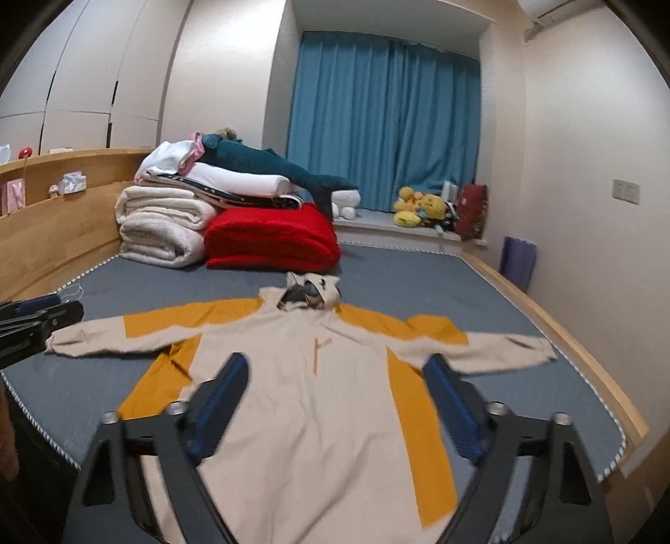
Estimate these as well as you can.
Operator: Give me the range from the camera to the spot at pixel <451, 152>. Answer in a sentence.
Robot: Its depth is about 1.874 m.
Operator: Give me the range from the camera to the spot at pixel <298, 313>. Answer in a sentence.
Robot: Its depth is about 0.733 m.
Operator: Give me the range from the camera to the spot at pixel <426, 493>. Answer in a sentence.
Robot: Its depth is about 0.268 m.
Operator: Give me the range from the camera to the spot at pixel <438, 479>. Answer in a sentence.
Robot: Its depth is about 0.286 m.
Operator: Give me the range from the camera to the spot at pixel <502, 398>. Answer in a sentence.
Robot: Its depth is about 0.460 m.
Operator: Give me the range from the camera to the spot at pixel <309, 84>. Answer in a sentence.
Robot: Its depth is about 1.676 m.
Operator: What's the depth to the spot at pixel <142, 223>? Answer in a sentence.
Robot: The camera is 0.930 m from the spot at pixel <142, 223>.
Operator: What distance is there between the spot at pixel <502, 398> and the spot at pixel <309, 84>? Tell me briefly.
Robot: Roughly 2.356 m.
